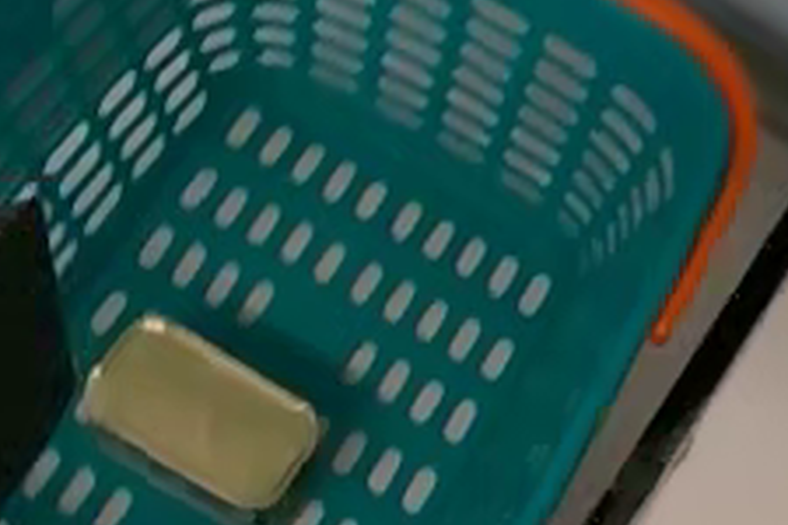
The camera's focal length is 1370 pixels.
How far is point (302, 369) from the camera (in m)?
0.613
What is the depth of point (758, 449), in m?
0.422
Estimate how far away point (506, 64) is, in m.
0.575
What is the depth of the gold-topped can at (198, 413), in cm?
57.5
